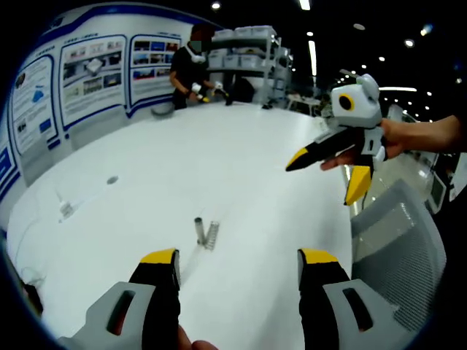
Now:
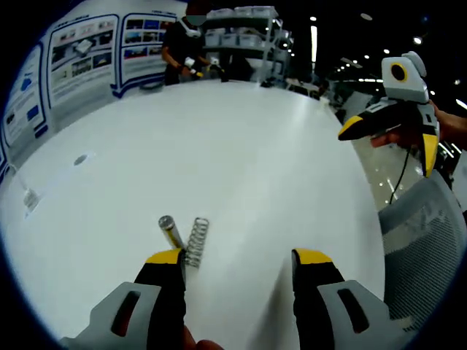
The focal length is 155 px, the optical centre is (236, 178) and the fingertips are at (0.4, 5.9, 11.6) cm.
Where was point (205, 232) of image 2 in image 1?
[216, 231]
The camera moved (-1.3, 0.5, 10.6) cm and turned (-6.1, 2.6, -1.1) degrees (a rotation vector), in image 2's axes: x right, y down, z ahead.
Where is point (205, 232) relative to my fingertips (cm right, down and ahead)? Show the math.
Same point in image 1: (216, 231)
Lens distortion: too large to triangulate
Depth by eye ≈ 15.4 cm
Right of the camera ≈ -3.2 cm
Down from the camera ≈ 5.6 cm
Offset = (right, down, depth) - fingertips = (-3.2, 5.6, 15.4) - (0.4, 5.9, 11.6) = (-3.6, -0.3, 3.8) cm
If I closed now, would that point be between the fingertips? no
